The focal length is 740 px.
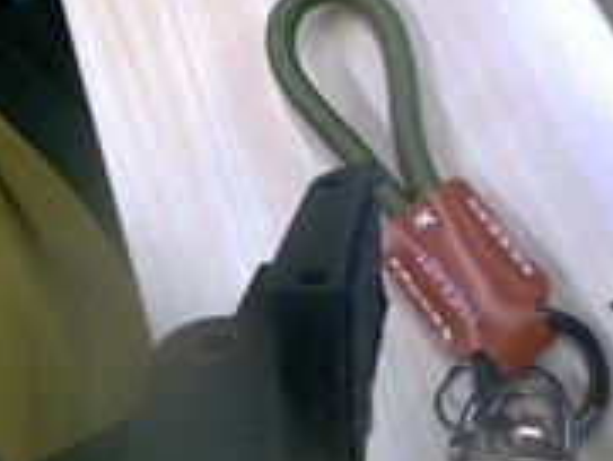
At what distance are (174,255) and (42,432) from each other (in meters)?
0.09

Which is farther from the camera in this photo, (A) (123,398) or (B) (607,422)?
(A) (123,398)

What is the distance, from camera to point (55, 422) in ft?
0.81

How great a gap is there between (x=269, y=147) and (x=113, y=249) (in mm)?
122

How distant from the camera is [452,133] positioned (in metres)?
0.17

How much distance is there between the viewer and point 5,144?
12.24 inches

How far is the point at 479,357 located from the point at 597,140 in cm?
5.4

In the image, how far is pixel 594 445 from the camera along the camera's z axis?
143 millimetres

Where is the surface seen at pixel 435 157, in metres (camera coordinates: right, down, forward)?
(0.030, -0.017, 0.169)

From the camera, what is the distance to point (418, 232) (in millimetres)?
154

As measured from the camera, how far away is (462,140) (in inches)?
6.57

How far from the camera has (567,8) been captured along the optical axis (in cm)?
16.2

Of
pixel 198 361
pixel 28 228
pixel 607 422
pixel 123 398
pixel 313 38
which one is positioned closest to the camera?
pixel 198 361

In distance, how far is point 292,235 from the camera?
0.09 meters

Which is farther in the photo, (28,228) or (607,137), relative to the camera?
(28,228)

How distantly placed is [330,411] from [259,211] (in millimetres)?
111

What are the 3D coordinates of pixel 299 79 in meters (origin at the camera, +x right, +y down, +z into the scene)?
(-0.001, -0.036, 0.177)

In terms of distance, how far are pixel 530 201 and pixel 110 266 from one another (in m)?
0.17

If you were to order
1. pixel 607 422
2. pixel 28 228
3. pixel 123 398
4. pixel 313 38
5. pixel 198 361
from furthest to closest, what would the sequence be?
pixel 28 228 → pixel 123 398 → pixel 313 38 → pixel 607 422 → pixel 198 361

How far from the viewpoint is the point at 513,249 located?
14.8 centimetres

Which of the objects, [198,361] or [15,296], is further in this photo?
[15,296]

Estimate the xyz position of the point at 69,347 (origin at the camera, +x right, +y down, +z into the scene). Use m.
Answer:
(-0.074, 0.037, 0.256)

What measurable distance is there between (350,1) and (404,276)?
0.232 feet
